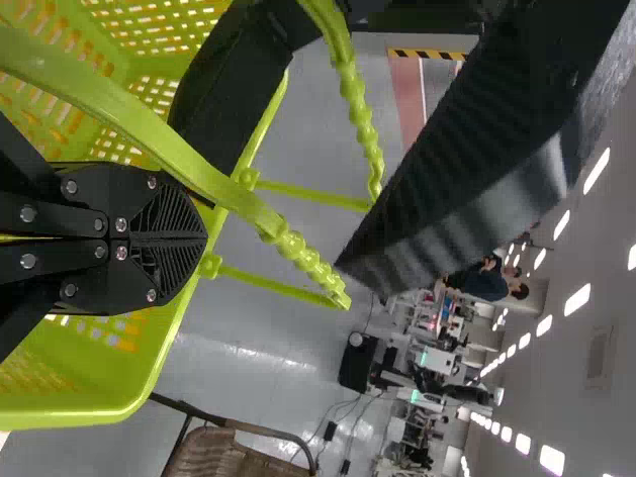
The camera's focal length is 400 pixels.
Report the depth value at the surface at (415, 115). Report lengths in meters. 4.95
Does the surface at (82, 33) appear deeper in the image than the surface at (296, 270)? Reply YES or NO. NO
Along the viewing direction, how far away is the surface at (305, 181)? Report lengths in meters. 2.64
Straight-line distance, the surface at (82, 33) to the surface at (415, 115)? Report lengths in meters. 4.98
